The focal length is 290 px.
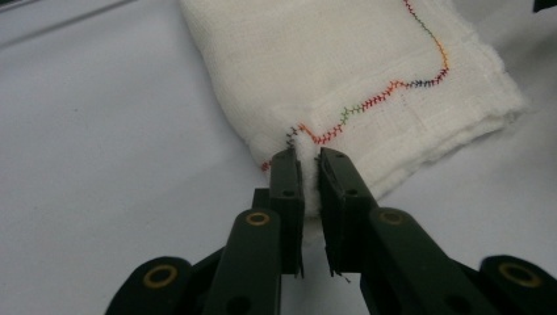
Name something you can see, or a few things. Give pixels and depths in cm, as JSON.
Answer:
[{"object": "cloth", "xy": [367, 84], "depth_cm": 10.3}]

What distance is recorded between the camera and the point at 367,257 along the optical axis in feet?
0.226

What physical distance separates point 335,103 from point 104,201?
0.301 feet

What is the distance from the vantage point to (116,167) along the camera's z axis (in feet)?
0.361

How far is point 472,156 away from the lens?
0.427 ft

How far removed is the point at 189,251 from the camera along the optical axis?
0.334ft

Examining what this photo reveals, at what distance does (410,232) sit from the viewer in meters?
0.061

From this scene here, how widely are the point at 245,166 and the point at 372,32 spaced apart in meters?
0.074

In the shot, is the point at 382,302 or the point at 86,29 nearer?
the point at 382,302

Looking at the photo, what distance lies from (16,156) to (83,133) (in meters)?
0.024

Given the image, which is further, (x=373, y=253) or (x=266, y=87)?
(x=266, y=87)

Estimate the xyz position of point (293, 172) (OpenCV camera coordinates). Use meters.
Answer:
(0.005, 0.004, 0.080)

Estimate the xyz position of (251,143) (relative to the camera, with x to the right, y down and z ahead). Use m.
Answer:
(-0.009, -0.005, 0.097)

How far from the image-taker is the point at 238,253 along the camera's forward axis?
0.056 meters

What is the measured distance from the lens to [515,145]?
0.445 feet

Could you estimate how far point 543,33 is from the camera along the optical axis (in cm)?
16.8

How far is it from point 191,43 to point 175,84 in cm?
2.4

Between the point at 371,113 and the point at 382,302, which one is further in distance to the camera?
the point at 371,113
